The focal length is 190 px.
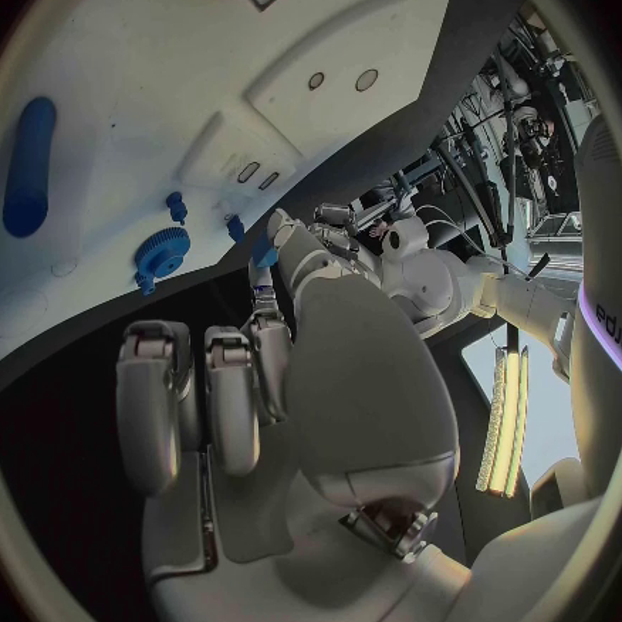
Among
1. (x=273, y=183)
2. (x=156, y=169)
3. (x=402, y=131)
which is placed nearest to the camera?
(x=156, y=169)

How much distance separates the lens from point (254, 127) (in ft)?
0.362

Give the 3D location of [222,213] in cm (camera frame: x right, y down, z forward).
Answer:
(-10.2, -9.0, 19.5)

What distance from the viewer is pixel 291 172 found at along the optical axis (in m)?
0.193

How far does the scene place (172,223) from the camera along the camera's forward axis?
0.474ft

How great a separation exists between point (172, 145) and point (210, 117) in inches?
1.08

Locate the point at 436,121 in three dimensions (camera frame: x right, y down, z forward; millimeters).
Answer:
(247, -292, 253)

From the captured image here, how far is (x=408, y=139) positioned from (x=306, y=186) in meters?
0.233

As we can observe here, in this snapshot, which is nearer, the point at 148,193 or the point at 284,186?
the point at 148,193

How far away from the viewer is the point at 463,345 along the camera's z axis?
2.043 m

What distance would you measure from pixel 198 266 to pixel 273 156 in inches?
8.35

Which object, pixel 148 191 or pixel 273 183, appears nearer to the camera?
pixel 148 191

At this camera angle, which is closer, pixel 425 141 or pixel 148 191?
pixel 148 191

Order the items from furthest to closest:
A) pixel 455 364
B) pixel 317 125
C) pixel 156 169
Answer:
pixel 455 364
pixel 317 125
pixel 156 169

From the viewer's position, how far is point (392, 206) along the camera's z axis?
4.647ft

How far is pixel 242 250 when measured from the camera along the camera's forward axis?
386 mm

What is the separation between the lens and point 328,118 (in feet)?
0.443

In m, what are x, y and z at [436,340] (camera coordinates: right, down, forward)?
(1.803, 0.337, 2.396)

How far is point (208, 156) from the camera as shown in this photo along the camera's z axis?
102 millimetres

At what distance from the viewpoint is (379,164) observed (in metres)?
0.354

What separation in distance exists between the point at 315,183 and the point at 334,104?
16.8cm

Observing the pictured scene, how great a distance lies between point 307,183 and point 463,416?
7.060 feet

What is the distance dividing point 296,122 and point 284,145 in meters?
0.028
